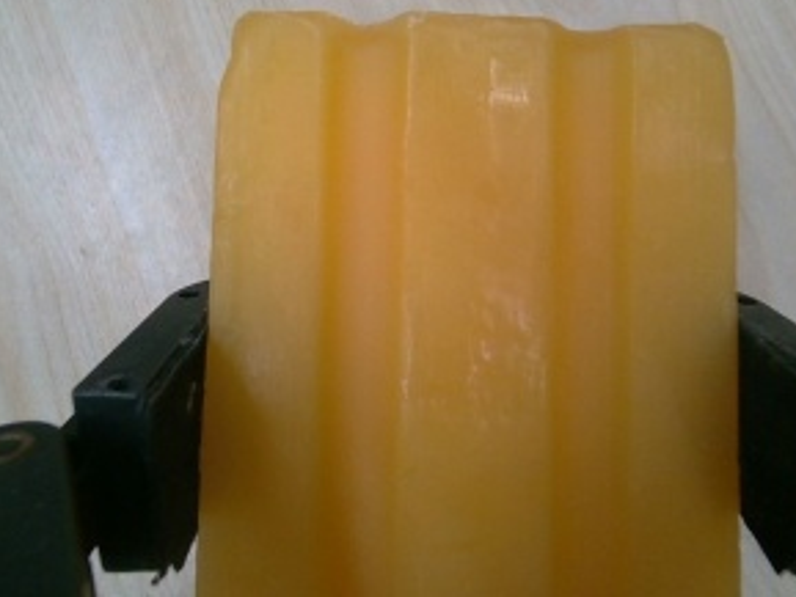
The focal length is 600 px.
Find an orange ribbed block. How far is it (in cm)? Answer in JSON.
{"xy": [461, 309], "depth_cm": 7.1}
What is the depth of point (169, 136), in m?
0.150
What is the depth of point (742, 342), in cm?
7.6
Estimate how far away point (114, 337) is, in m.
0.143
